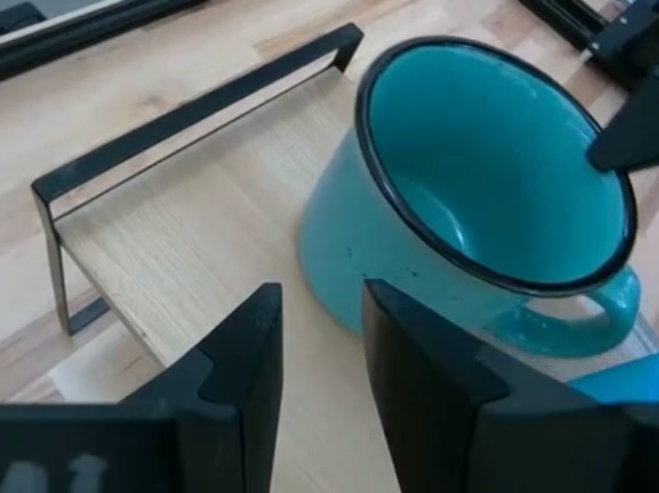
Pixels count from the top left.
Distance from the end of the fingers to the teal mug at (462, 208), please. Measure in centimetres.
Answer: My estimate: 17.7 centimetres.
Euclidean distance, fingertips → the handle at (543, 334) in centimetres?
Answer: 16.5 centimetres from the fingertips.
